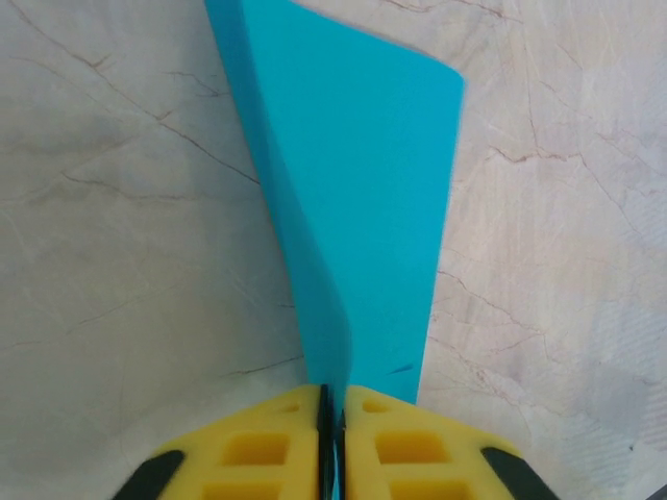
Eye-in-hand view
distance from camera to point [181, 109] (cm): 8.9
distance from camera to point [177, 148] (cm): 9.0
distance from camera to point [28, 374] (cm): 8.2
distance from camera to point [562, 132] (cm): 17.7
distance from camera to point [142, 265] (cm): 9.1
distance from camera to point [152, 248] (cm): 9.1
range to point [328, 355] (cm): 12.4
